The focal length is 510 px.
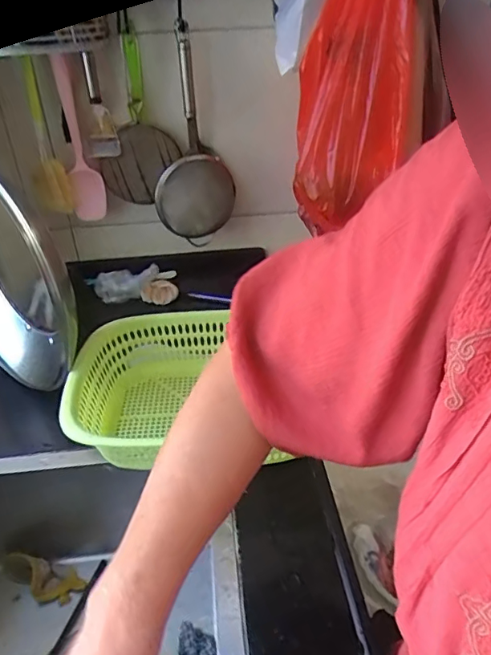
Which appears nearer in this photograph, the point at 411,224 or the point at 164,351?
the point at 411,224

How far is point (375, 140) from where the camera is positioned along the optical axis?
0.716 m

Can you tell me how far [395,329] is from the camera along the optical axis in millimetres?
266

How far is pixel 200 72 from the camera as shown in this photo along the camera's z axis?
31.35 inches

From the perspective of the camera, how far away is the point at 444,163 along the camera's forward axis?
0.238m

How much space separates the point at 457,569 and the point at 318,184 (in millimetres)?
566

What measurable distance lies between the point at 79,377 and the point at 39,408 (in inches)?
15.55

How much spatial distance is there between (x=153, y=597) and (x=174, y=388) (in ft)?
1.371

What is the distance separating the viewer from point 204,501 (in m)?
0.335

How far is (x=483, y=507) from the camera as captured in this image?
0.781 feet

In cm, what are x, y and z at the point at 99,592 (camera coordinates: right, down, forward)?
(-8.8, 16.0, 31.1)

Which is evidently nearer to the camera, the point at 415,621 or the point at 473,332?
the point at 473,332

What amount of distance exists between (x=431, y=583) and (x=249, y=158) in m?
0.796

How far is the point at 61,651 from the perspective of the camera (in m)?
0.614

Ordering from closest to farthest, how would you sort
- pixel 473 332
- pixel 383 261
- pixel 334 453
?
1. pixel 473 332
2. pixel 383 261
3. pixel 334 453

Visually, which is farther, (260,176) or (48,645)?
(260,176)

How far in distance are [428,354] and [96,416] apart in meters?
0.467

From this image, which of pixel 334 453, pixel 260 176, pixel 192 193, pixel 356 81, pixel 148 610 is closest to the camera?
pixel 148 610

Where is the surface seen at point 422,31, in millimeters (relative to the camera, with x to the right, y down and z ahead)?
(242, -404, 704)

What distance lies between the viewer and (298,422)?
0.347 meters

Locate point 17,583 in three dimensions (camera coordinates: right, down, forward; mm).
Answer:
(-298, 335, 672)

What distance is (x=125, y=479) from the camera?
0.632 m

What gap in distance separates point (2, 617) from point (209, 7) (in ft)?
2.986
